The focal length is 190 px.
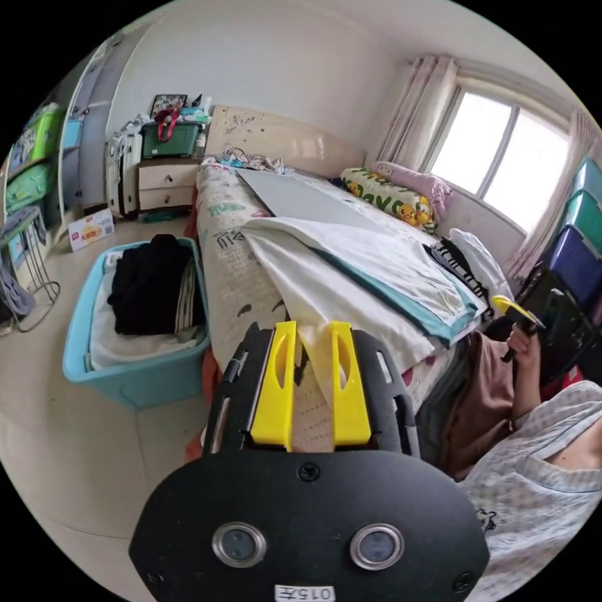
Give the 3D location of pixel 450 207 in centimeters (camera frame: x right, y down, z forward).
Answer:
(181.5, -121.7, 181.8)

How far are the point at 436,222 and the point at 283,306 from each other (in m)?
2.56

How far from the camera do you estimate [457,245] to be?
76.2cm

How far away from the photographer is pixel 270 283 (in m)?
0.28

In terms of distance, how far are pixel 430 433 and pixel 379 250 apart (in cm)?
60.2

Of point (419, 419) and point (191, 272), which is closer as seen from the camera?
point (419, 419)

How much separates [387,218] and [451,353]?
4.129 feet

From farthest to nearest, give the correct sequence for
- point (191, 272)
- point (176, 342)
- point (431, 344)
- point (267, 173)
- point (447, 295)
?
point (267, 173) > point (191, 272) > point (176, 342) > point (447, 295) > point (431, 344)

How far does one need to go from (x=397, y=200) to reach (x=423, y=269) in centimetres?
163.3

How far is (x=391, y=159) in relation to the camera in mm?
2293

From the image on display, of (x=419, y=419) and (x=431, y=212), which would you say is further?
(x=431, y=212)

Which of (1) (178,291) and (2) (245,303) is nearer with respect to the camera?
(2) (245,303)

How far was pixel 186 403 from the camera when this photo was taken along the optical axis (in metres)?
0.60

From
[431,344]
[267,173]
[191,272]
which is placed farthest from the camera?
[267,173]

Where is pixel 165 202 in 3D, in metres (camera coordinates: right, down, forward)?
(-1.386, -1.029, 1.580)

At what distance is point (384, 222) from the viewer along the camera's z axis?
1103 millimetres

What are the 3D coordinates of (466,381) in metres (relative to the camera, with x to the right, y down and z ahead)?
(0.485, 0.228, 0.407)

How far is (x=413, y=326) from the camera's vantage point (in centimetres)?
25.6

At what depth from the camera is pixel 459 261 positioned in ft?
2.43

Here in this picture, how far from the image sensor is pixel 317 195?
1.08 m

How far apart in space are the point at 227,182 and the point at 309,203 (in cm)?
53.4

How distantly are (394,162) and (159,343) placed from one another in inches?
130.97

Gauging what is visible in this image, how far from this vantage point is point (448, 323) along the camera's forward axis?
320 mm
